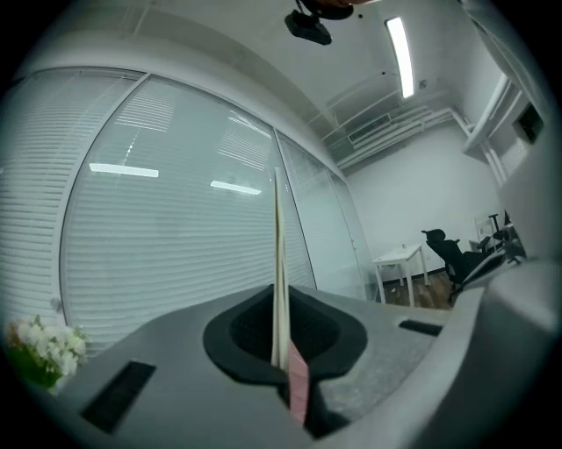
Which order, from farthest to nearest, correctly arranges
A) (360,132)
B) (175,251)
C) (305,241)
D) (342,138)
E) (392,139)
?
(342,138) > (360,132) > (392,139) > (305,241) > (175,251)

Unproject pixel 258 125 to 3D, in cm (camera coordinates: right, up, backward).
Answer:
(-17.3, 79.7, -93.2)

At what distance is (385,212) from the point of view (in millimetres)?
2395

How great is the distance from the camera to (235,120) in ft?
2.46

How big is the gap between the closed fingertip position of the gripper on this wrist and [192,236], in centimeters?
41.6

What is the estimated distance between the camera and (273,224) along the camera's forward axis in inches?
27.09

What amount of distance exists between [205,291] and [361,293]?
68.50 inches

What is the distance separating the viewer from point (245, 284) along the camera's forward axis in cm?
47.4

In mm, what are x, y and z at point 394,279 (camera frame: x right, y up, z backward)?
(2385, -1170, -2125)

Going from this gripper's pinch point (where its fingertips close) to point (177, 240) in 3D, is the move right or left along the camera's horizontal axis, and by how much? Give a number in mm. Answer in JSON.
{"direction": "left", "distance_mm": 332}

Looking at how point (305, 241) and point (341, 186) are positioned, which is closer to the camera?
point (305, 241)

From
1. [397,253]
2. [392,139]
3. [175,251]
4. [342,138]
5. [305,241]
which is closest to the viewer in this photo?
[175,251]

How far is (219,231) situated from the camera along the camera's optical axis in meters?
0.47

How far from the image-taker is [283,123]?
1.36 metres

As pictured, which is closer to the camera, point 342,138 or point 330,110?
point 330,110

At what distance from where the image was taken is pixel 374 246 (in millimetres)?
2447

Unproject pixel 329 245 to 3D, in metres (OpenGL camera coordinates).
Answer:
(0.436, -0.192, -1.110)

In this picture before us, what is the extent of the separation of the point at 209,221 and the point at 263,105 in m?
1.48

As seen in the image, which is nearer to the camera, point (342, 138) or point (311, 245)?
point (311, 245)

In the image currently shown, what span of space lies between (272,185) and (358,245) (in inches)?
69.85

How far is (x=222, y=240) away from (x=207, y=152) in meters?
0.42

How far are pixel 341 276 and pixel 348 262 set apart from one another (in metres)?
0.31

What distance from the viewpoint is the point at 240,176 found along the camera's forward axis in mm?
630

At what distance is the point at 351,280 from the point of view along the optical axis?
1.25m

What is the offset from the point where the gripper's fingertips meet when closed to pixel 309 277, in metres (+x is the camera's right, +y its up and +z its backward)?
(0.172, -0.278, -0.651)

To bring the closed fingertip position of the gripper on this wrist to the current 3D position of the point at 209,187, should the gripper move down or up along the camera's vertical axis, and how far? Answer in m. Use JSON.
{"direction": "up", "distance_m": 0.201}

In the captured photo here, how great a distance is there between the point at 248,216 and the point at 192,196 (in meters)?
0.24
